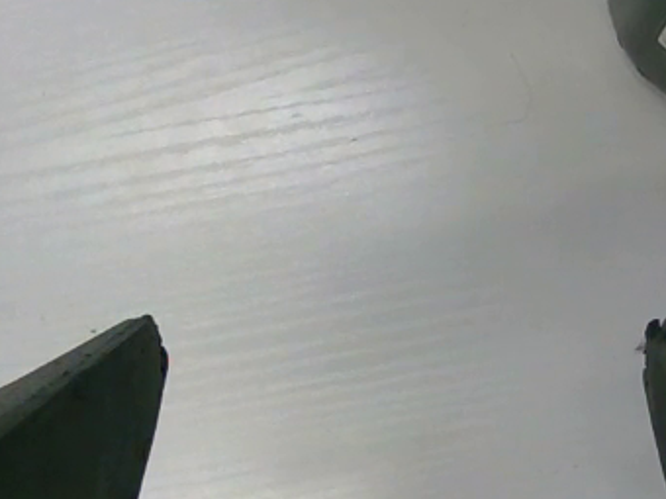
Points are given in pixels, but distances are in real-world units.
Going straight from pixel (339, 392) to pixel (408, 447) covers 1.0 inches.
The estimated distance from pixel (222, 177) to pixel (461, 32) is 3.3 inches.
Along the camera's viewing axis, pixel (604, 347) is 9.4 inches out.
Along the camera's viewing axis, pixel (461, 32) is 10.0 inches out.
